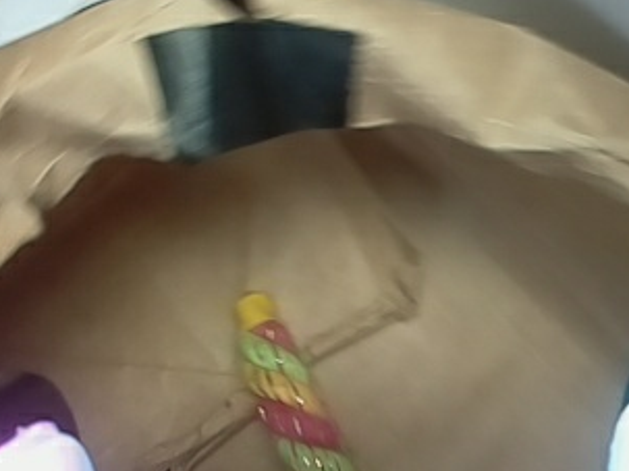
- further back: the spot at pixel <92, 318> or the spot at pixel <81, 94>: The spot at pixel <92, 318>.
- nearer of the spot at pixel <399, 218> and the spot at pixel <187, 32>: The spot at pixel <187, 32>.
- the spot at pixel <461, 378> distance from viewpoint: 209 millimeters.
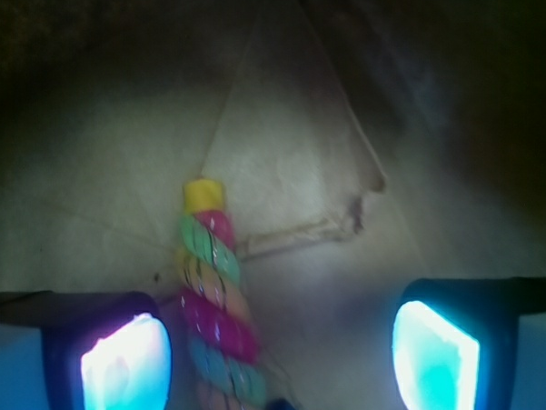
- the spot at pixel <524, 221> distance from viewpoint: 91 millimeters.
